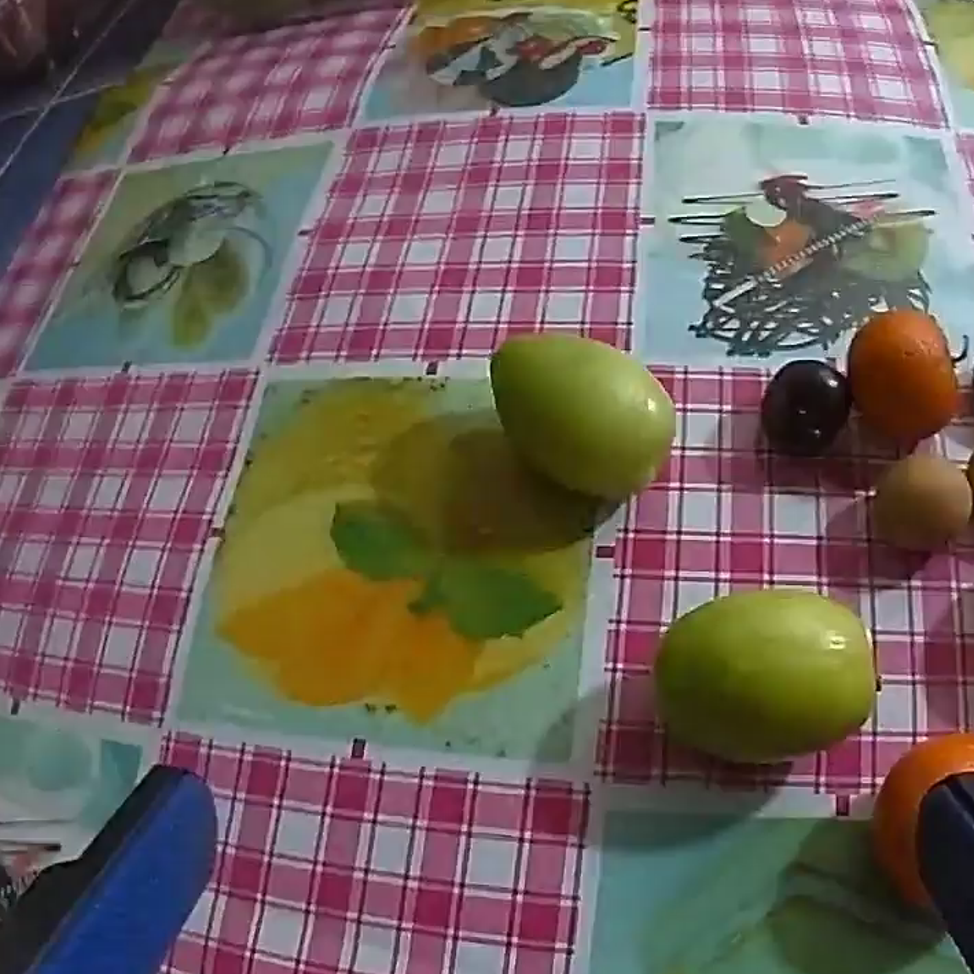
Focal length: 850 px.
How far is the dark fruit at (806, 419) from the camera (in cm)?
23.5
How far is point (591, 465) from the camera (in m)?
0.221
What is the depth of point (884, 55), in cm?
33.8
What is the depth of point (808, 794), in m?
0.188
